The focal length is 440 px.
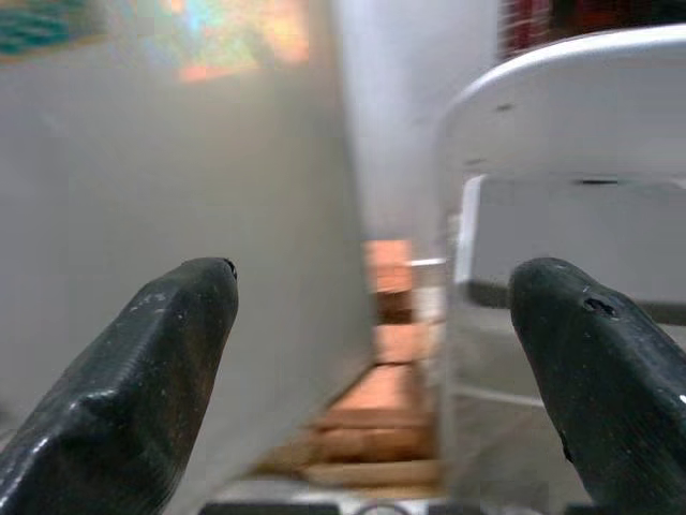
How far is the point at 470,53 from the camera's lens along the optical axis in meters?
0.886

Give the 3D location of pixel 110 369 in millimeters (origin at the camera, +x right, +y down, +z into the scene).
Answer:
(-33, 16, 61)

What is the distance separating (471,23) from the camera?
2.797 ft

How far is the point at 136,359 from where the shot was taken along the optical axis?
0.062 metres

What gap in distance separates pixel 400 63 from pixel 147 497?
95.3 centimetres

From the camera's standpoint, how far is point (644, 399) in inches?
2.38

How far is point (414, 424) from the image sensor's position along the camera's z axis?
80.3cm

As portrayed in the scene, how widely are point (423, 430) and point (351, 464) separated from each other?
16.5 cm

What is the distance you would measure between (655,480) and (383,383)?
0.791m

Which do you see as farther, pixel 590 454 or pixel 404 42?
pixel 404 42

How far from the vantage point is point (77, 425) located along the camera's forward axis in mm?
56

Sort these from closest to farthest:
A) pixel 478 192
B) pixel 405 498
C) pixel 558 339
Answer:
pixel 558 339, pixel 478 192, pixel 405 498

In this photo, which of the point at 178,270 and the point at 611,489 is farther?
the point at 178,270

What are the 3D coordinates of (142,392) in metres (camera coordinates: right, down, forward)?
(-0.028, 0.019, 0.061)

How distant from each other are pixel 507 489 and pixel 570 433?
883 millimetres

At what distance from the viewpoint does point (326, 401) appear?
2.725 ft

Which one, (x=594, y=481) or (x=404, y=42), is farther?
(x=404, y=42)

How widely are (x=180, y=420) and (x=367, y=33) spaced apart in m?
0.936

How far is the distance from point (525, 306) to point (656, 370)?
3.7 cm

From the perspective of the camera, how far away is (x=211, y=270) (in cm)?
9.1

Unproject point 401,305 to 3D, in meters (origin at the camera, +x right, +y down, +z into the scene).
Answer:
(0.122, 0.106, 0.952)

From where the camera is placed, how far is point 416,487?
2.768 feet

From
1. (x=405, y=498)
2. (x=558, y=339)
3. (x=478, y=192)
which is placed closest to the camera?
(x=558, y=339)
